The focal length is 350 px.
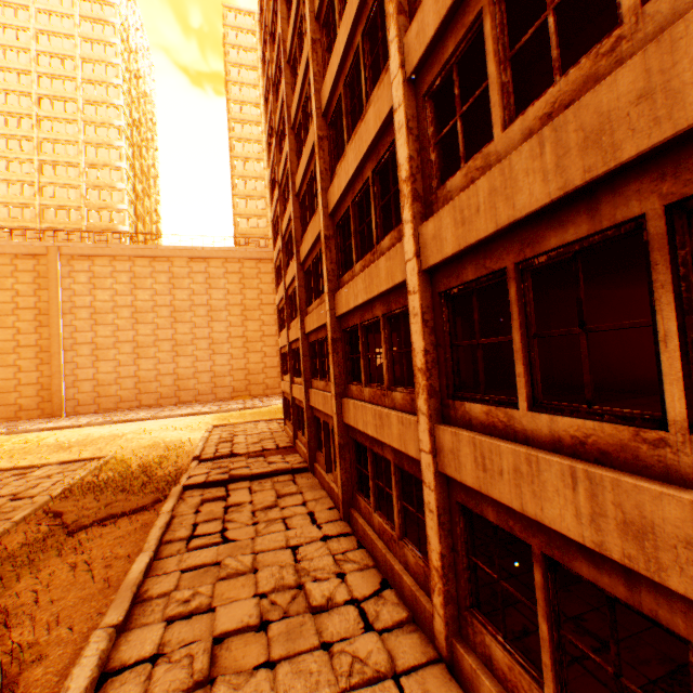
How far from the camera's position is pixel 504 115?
379cm

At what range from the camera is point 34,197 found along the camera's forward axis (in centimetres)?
4531

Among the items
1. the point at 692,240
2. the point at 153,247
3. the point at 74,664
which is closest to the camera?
the point at 692,240

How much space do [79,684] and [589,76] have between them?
366 inches

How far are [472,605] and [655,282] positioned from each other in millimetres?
4780

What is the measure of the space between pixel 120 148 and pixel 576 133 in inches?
2460

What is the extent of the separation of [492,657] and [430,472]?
2.29m

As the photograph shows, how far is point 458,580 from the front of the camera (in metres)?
5.02

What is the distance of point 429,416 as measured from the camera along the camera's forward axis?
17.0ft

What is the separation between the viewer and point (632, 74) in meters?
2.42

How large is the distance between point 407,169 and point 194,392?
4113 cm

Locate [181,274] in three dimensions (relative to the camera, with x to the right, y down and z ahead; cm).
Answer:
(-1970, -859, 4134)

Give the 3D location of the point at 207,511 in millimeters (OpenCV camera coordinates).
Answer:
(-4395, 5216, 10945)

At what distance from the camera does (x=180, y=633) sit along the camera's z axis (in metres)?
5.98

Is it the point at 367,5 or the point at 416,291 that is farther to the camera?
the point at 367,5

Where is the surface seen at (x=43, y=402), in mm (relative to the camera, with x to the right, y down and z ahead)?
(-31990, 5894, 36625)

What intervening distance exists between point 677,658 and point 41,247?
5158 cm

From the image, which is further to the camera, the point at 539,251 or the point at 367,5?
the point at 367,5

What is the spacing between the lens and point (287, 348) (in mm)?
19797

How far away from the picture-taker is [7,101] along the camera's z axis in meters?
45.2

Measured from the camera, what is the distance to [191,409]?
113 feet

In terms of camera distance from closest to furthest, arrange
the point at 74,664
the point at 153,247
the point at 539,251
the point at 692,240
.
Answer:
the point at 692,240 < the point at 539,251 < the point at 74,664 < the point at 153,247

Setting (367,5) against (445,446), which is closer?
(445,446)
